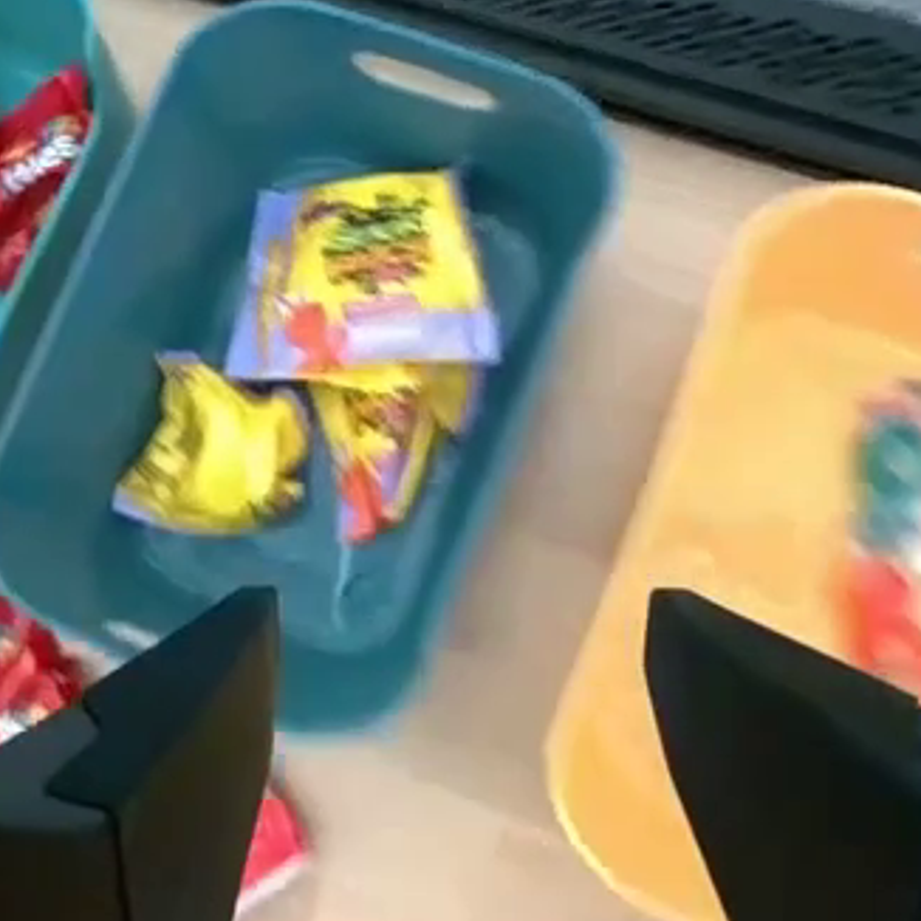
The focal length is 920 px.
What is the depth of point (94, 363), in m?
0.30
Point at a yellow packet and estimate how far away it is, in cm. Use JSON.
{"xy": [210, 481], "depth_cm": 31.4}
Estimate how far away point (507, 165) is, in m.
0.31
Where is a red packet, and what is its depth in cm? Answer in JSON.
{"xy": [40, 137], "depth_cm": 35.6}
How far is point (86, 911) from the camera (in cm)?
5.3
